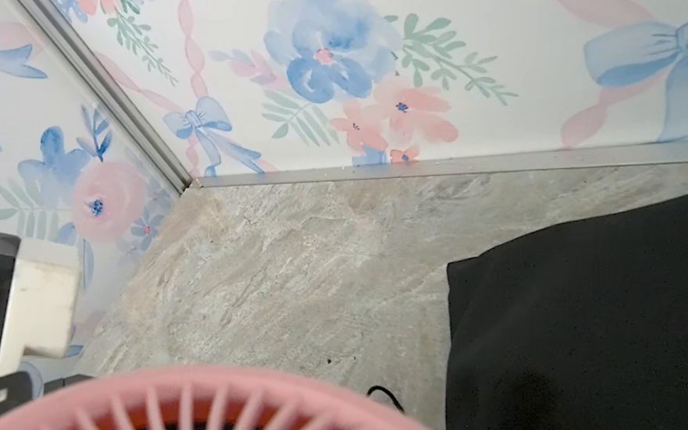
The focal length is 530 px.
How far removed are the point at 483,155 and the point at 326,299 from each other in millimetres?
212

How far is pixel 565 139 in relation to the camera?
53.7cm

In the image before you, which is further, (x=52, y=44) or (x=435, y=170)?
(x=52, y=44)

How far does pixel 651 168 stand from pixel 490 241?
0.131 m

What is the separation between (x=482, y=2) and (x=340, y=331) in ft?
0.990

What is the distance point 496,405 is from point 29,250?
298 millimetres

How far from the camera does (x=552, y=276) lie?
418mm

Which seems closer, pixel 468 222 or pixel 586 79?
pixel 586 79

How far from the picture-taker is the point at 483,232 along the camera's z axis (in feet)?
1.846

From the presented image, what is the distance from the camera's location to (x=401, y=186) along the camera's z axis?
66.1 cm

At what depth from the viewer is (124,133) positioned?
32.39 inches

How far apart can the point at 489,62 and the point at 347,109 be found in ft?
0.544

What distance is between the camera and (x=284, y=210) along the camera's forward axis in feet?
2.418

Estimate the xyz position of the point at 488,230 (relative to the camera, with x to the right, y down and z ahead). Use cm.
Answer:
(13.2, 1.6, 56.3)

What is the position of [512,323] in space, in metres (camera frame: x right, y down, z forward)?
(0.113, 0.073, 0.408)

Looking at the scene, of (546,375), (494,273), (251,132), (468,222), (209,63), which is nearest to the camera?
(546,375)

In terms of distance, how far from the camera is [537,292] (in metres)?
0.416

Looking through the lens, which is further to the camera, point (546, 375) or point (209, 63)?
point (209, 63)

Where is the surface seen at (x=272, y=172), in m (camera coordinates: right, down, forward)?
(-0.112, -0.060, 0.791)

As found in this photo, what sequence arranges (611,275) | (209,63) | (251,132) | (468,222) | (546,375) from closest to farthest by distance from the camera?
1. (546,375)
2. (611,275)
3. (468,222)
4. (209,63)
5. (251,132)

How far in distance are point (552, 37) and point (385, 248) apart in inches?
9.34

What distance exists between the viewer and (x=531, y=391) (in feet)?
1.150

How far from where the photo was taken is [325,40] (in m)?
0.565
